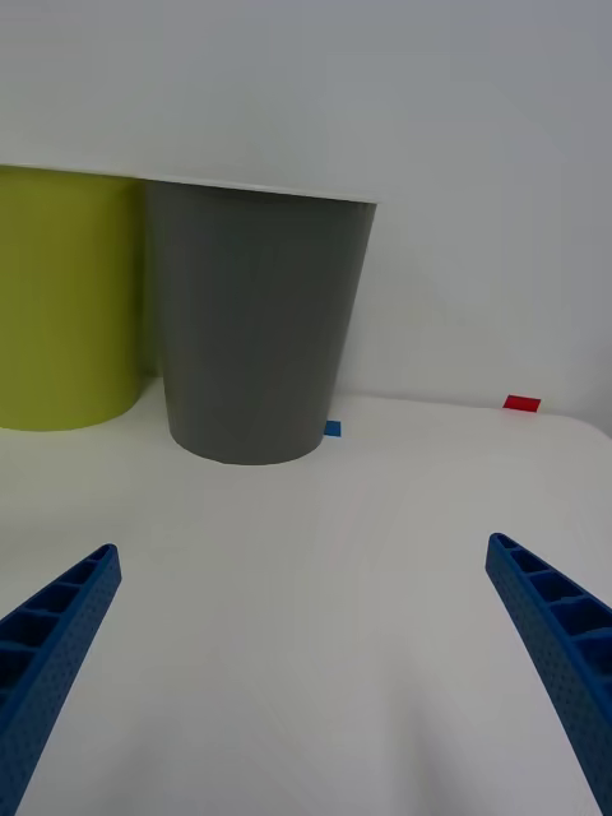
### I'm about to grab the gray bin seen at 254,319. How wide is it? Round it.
6 in

